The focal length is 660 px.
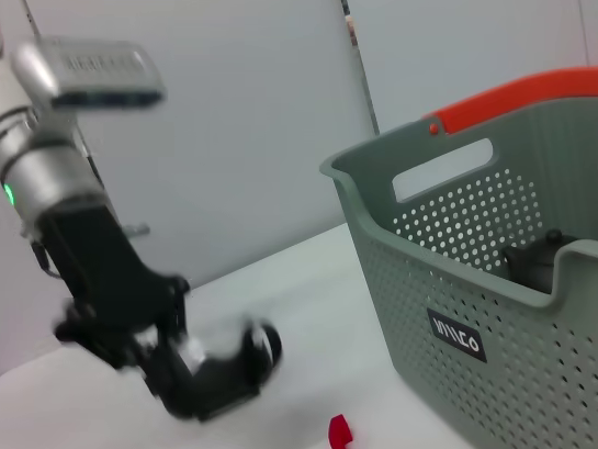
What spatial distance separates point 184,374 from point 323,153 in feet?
1.809

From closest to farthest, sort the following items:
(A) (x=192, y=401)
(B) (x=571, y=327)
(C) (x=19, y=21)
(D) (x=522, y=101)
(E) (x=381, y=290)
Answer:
(B) (x=571, y=327), (A) (x=192, y=401), (E) (x=381, y=290), (D) (x=522, y=101), (C) (x=19, y=21)

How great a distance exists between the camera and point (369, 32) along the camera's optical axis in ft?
2.922

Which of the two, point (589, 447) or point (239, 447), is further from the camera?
point (239, 447)

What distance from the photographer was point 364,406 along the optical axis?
548 millimetres

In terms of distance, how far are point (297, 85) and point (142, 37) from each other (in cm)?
21.3

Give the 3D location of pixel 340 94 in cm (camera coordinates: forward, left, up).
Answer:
(93.7, -5.9, 18.4)

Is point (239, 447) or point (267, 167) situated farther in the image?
point (267, 167)

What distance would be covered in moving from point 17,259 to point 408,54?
1.782ft

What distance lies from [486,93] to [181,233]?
1.518 feet

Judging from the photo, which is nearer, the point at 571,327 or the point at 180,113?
the point at 571,327

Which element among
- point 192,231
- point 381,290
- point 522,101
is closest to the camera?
point 381,290

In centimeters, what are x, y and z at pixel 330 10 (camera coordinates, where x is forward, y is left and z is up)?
(90.4, -4.4, 29.3)

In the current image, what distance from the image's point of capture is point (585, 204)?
1.995 ft

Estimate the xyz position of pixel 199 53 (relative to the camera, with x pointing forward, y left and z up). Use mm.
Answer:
(854, 127, 219)

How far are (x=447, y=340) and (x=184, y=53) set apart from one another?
0.565 meters

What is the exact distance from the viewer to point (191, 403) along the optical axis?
0.442 metres

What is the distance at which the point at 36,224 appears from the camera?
0.465 metres

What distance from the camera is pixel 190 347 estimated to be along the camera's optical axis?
45.9cm

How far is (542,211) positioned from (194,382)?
0.371 meters

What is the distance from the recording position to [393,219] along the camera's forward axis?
22.88 inches

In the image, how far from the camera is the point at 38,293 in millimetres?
842

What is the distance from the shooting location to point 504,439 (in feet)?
1.364
